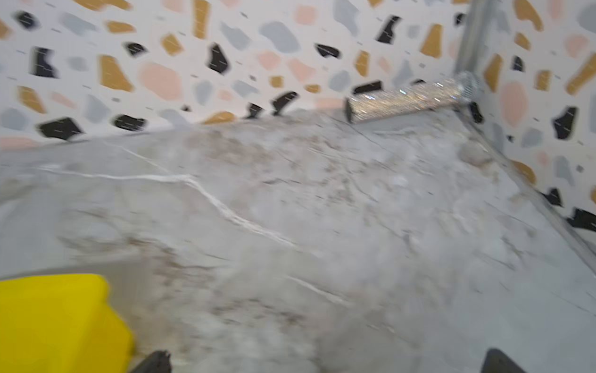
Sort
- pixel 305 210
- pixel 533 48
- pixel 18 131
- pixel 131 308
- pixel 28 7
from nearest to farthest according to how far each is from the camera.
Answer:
1. pixel 131 308
2. pixel 305 210
3. pixel 533 48
4. pixel 28 7
5. pixel 18 131

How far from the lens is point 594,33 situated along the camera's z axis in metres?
0.32

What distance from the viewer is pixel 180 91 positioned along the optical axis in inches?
20.21

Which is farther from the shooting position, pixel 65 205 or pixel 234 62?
pixel 234 62

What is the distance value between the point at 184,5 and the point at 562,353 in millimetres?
546

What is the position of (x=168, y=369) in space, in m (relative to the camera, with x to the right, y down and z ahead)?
(-0.038, 0.050, 0.098)

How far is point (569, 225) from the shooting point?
37.8 cm

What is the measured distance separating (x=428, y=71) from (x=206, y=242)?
17.66 inches

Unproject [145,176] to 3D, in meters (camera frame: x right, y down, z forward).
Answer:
(-0.195, -0.012, 0.435)

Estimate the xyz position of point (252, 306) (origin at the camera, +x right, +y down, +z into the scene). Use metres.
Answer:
(-0.039, 0.102, 0.295)

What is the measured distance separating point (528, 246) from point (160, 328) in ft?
1.19

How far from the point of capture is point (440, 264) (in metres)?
0.30

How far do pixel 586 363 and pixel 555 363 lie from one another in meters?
0.03

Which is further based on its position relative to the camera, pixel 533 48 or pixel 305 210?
pixel 533 48

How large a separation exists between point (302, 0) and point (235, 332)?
40.7 centimetres

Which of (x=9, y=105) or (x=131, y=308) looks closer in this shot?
(x=131, y=308)

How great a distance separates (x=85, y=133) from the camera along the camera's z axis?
21.14 inches

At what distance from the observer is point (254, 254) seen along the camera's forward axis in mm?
334

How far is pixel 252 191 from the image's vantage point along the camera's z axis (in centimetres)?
39.9

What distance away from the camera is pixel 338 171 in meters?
0.41

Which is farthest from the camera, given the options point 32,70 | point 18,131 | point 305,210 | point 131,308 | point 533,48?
point 18,131

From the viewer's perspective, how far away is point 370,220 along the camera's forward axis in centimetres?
35.1

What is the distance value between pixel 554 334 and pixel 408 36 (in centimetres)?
42.5
